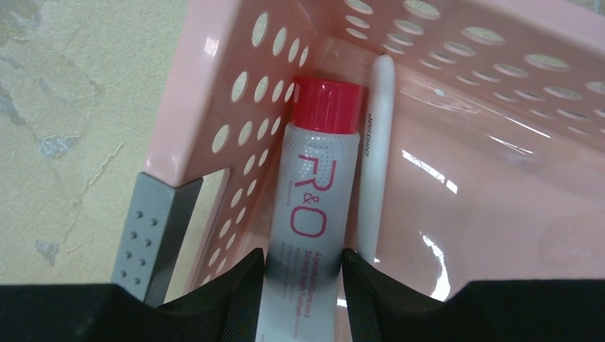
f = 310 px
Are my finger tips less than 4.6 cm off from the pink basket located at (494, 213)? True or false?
False
